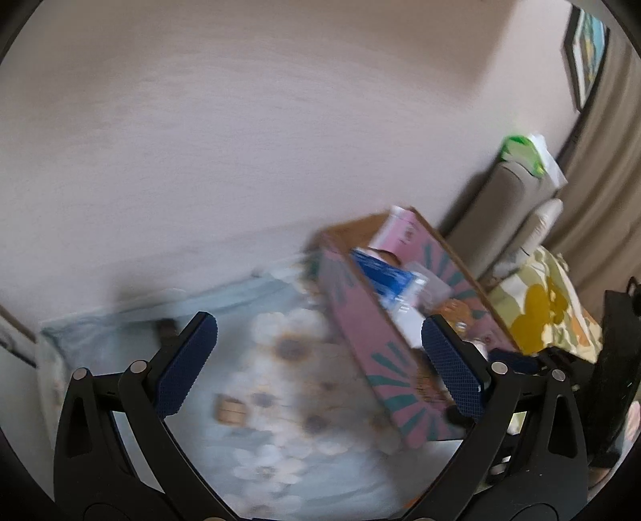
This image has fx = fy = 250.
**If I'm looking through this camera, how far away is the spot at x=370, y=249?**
Around 16.4 inches.

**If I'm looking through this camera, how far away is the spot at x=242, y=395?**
Around 9.8 inches.

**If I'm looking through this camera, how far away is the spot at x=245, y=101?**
Around 6.8 inches.

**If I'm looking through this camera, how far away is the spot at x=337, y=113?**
Around 8.5 inches.

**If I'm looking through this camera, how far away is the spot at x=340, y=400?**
Around 10.4 inches.

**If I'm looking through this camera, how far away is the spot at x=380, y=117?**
Around 9.4 inches.

